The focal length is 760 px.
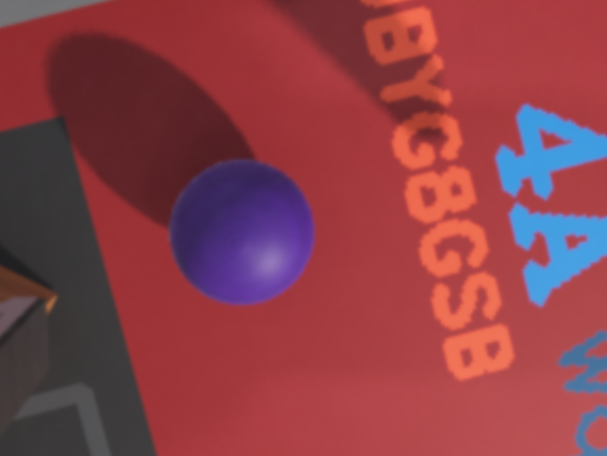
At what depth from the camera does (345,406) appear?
0.159 m

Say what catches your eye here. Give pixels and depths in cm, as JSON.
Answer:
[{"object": "ball", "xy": [242, 232], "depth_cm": 12.6}]

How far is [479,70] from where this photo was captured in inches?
5.87

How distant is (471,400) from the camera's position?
160 millimetres

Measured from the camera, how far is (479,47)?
0.148 m

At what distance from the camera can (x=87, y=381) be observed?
15.6 centimetres

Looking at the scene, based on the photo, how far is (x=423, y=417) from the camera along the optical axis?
160mm
